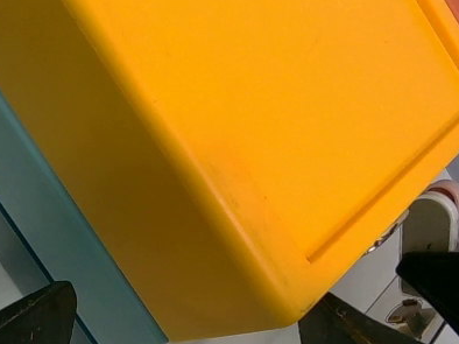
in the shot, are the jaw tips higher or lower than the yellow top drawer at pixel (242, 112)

Lower.

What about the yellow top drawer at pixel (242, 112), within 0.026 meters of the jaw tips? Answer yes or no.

No.

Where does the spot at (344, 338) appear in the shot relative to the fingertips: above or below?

Below.

